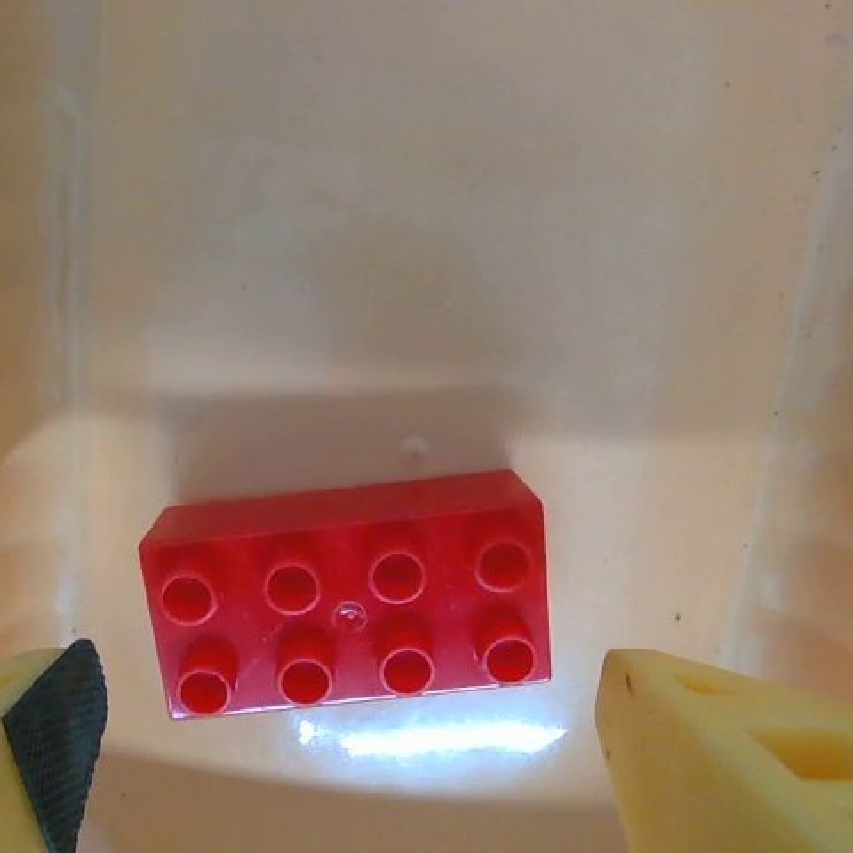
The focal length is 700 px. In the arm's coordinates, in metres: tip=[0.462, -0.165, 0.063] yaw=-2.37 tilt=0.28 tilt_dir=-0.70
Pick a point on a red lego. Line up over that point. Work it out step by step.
Red lego: at (345, 613)
Spot straight below the gripper: (347, 623)
Error right in the image ≈ 0.000 m
Error up in the image ≈ 0.001 m
Image right, in the arm's axes = (cos(yaw), sin(yaw)) = (cos(-2.37), sin(-2.37)) = (-0.717, -0.697)
Image up, in the arm's axes = (-sin(yaw), cos(yaw)) = (0.697, -0.717)
Move = error right · image right + error up · image up = 0.000 · (-0.717, -0.697) + 0.001 · (0.697, -0.717) = (0.001, -0.001) m
New position = tip + move = (0.462, -0.165) + (0.001, -0.001) = (0.463, -0.166) m
Length of the move = √(0.001² + (-0.001)²) = 0.001 m
Already lined up (within 0.02 m)? 0.001 < 0.02, so yes
